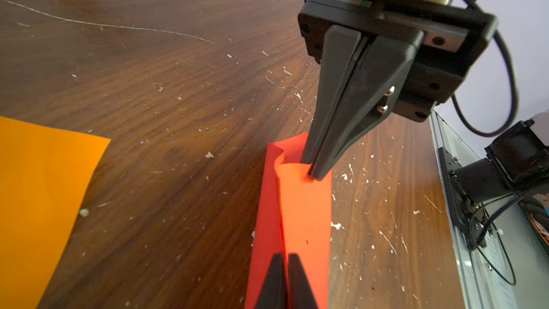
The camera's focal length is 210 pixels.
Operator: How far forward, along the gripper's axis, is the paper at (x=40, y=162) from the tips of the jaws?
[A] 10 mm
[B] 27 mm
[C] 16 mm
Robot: B
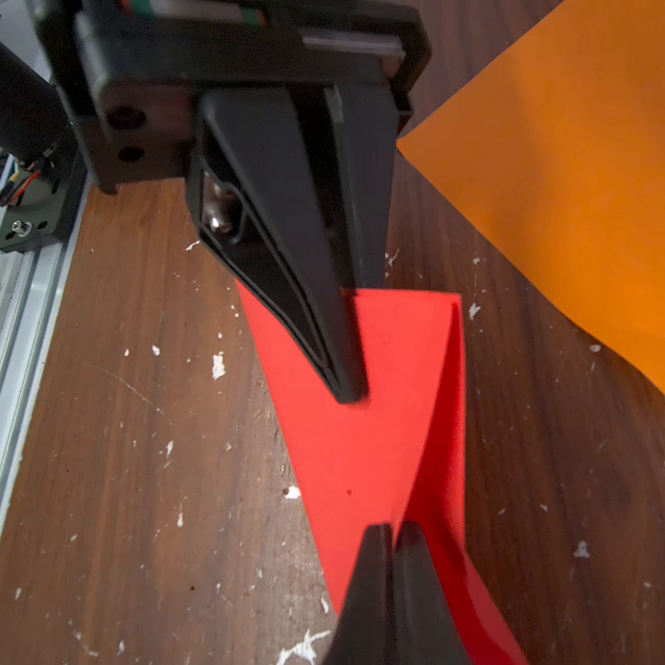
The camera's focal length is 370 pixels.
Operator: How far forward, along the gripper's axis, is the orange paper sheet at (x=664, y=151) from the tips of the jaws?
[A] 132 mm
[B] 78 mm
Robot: A
